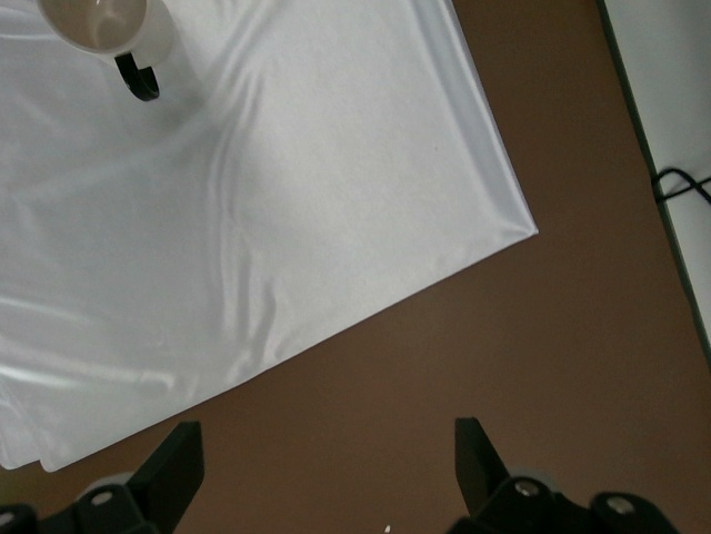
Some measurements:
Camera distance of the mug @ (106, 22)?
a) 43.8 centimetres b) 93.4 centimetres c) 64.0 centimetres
a
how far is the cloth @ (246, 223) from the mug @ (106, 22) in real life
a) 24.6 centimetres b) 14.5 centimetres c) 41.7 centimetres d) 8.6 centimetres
a
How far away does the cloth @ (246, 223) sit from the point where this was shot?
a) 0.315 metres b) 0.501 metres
b
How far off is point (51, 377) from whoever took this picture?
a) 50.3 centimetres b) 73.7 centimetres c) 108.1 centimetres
a
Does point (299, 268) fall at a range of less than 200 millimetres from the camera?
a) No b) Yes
a
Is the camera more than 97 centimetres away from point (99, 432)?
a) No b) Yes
a
